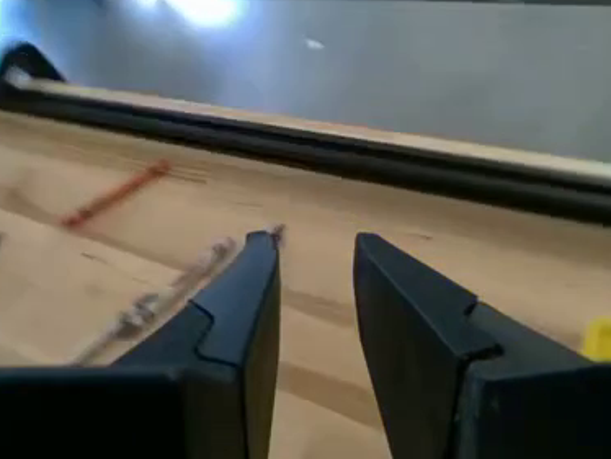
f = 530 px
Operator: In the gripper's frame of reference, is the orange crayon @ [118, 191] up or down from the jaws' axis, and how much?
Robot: 108 millimetres down
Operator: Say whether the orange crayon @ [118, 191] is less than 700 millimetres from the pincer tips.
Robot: yes
